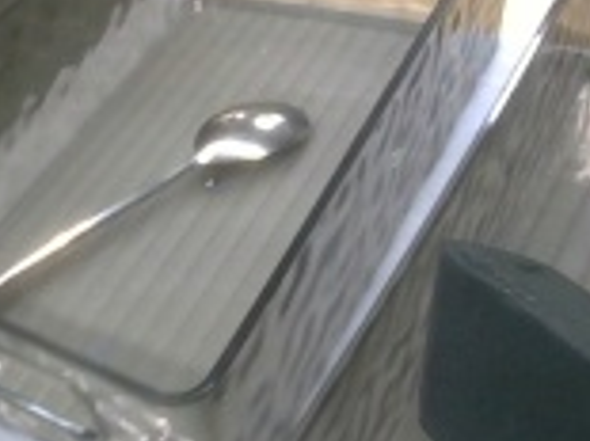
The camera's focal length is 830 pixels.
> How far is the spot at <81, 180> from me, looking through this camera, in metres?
That's 0.345 metres.
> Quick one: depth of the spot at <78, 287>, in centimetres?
Depth: 30.5 centimetres.
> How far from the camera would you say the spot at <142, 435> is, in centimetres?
20.6 centimetres from the camera.
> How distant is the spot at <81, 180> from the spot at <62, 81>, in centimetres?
Roughly 4.4 centimetres in a straight line.
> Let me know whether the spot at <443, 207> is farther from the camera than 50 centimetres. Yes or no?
No.
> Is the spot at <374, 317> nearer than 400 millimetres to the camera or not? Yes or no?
Yes.
